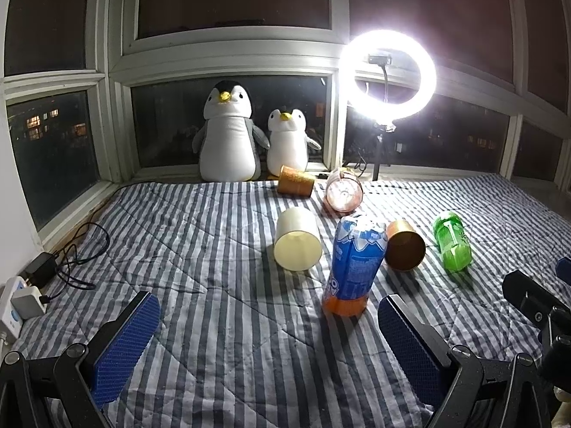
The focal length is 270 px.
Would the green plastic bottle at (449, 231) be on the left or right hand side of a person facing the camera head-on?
left

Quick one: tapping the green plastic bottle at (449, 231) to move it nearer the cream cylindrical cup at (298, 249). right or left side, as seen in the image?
right

